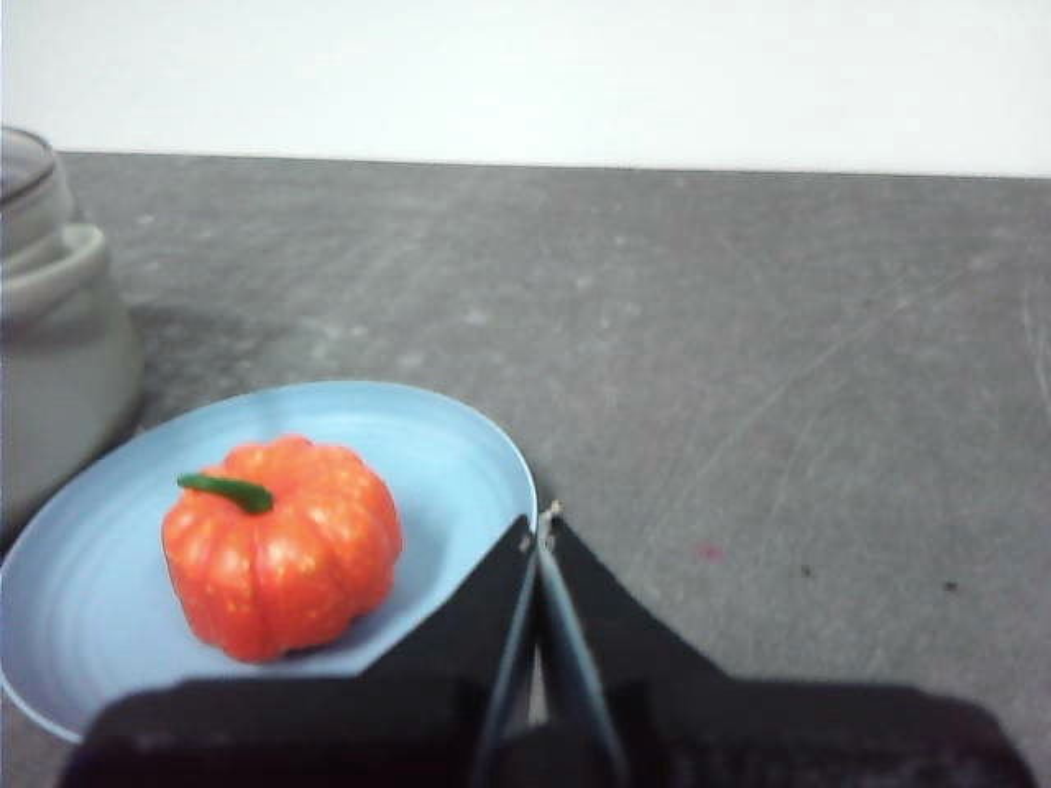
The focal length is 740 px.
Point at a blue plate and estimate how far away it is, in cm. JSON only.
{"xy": [478, 453], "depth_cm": 34.0}
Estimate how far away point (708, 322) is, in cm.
46.3
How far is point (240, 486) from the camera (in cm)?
24.4
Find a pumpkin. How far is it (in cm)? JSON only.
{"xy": [281, 544], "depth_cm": 24.0}
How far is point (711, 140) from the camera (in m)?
0.709
